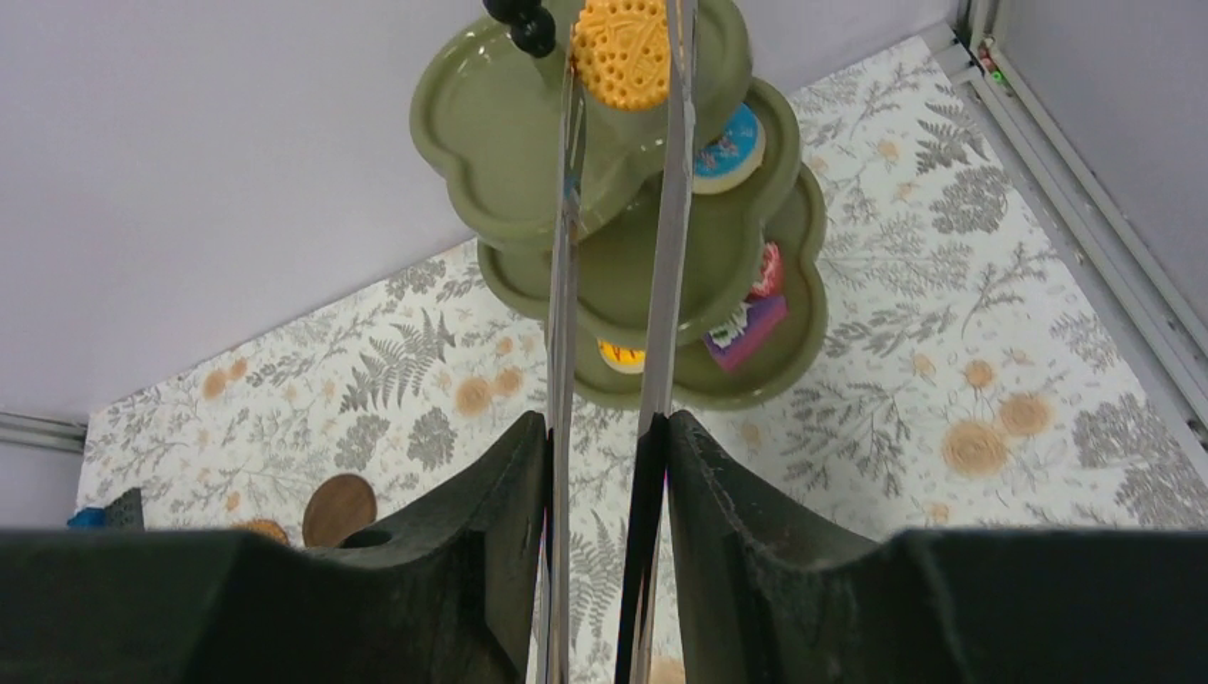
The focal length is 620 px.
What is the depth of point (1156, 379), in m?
0.404
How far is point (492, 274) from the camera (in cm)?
45.0
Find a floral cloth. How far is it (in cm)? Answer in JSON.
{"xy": [966, 416], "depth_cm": 43.8}
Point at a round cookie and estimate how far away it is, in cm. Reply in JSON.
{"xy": [727, 160], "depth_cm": 39.1}
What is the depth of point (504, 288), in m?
0.442
